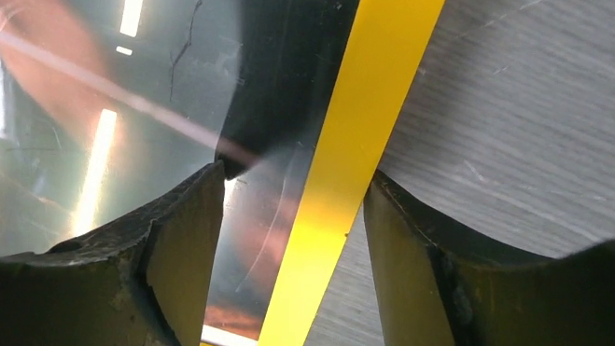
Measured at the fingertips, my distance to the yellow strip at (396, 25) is seven centimetres.
